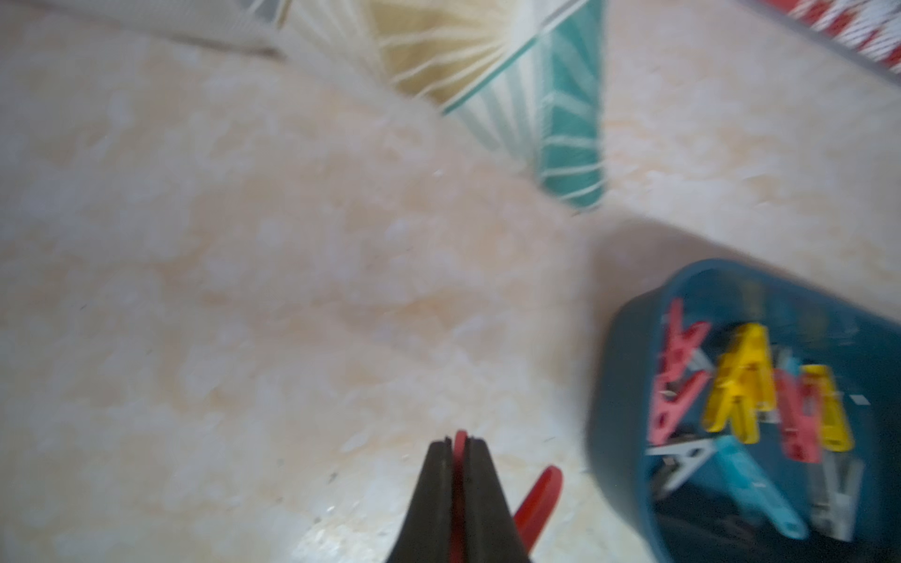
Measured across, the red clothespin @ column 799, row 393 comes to 2.6 cm.
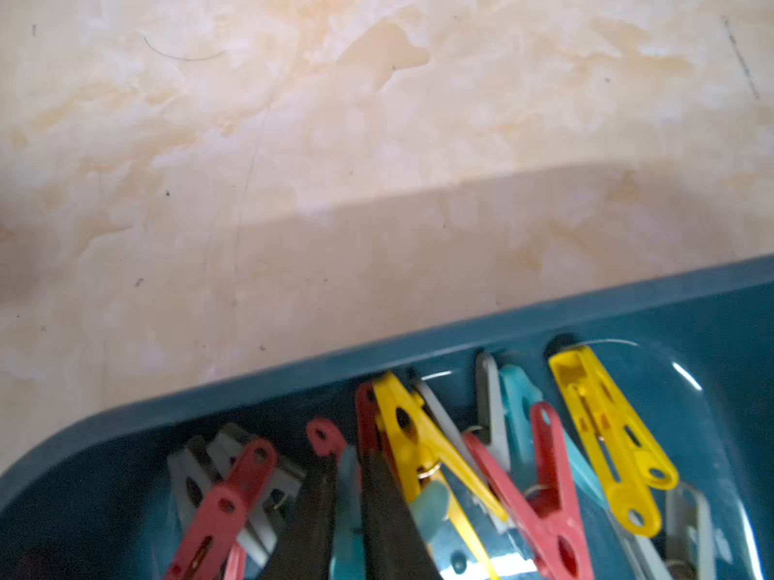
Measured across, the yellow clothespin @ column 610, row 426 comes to 2.4 cm.
